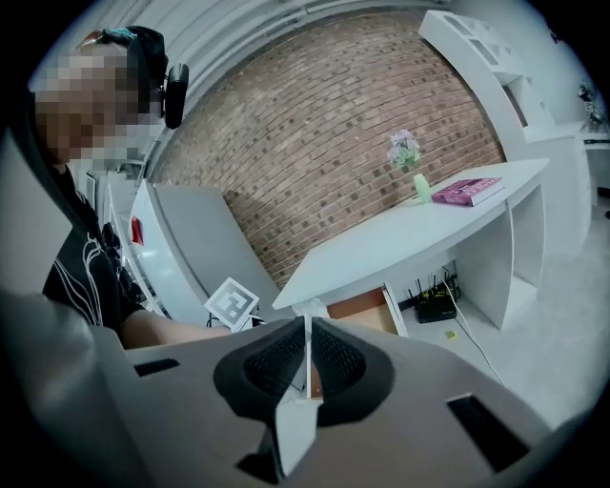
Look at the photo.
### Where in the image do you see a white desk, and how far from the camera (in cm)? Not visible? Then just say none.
x=409, y=238, 39 centimeters

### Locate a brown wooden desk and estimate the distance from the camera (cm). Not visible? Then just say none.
none

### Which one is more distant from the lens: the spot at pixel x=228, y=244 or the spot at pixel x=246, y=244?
the spot at pixel x=246, y=244

